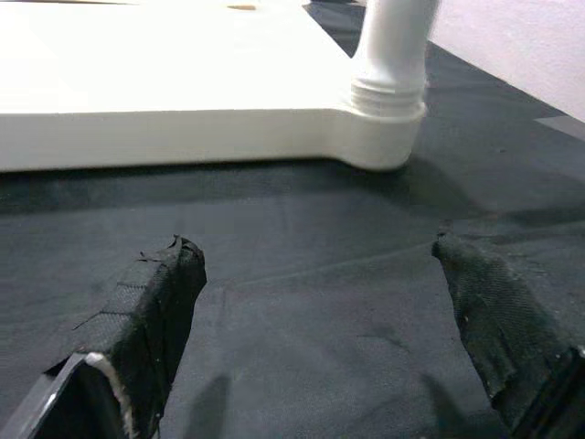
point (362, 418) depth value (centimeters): 13.3
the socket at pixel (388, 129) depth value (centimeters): 25.5
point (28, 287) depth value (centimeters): 17.0
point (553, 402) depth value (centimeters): 6.4
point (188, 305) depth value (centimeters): 9.1
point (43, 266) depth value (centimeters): 18.0
